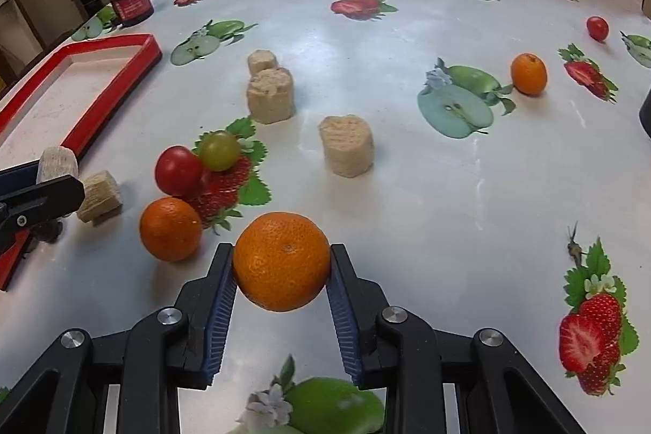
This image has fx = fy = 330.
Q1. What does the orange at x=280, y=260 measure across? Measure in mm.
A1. Somewhere near 32 millimeters.

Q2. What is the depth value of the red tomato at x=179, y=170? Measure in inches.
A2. Roughly 7.9 inches.

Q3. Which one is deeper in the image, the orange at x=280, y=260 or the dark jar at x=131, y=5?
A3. The dark jar, it's more distant.

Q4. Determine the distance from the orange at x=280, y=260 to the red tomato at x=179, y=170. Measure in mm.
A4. ~120 millimeters

